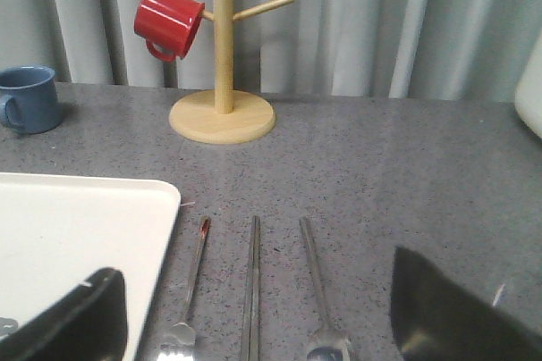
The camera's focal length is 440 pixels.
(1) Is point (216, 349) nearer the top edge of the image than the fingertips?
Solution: no
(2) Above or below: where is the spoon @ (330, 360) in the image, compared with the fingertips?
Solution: below
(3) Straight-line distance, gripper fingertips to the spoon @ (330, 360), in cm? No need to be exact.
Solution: 23
